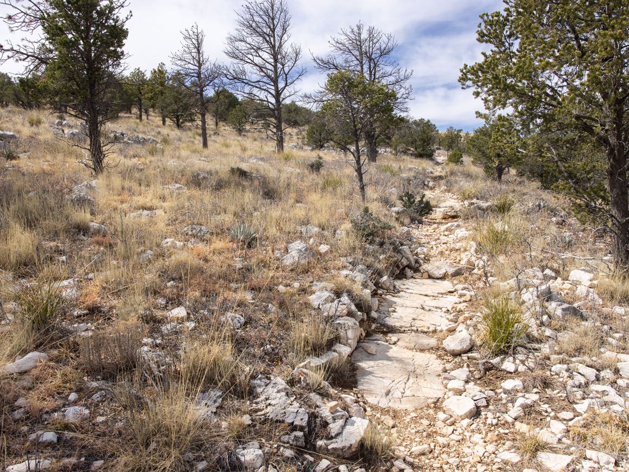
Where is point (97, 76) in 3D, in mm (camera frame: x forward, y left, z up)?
(8432, 5551, 4078)

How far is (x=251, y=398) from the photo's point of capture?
8.65ft

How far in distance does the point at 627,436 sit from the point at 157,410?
310 centimetres

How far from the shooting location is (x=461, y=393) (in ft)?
10.5

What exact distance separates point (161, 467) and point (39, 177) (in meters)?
7.67

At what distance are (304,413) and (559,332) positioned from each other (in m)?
2.92

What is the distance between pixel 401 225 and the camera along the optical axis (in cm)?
855

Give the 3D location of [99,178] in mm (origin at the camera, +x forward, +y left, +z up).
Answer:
(7910, 5153, 1385)

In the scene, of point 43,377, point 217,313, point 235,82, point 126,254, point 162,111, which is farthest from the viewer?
point 162,111

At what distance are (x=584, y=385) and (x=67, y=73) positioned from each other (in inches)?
435

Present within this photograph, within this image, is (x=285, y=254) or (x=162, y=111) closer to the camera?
(x=285, y=254)

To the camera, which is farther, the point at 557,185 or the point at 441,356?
the point at 557,185

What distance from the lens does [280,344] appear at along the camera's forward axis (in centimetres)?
335

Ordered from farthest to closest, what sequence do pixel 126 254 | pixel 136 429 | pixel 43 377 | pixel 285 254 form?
pixel 285 254 > pixel 126 254 > pixel 43 377 > pixel 136 429

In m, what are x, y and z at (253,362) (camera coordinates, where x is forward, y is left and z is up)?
(2.99, 0.54, -1.13)

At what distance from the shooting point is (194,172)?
9452 millimetres

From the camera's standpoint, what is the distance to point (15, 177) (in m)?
6.80

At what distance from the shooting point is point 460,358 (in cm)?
374

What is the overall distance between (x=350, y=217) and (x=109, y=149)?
906cm

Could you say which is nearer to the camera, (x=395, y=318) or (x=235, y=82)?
(x=395, y=318)

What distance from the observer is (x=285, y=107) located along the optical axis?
105 ft

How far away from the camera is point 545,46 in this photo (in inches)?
166

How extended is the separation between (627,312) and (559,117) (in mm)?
2366
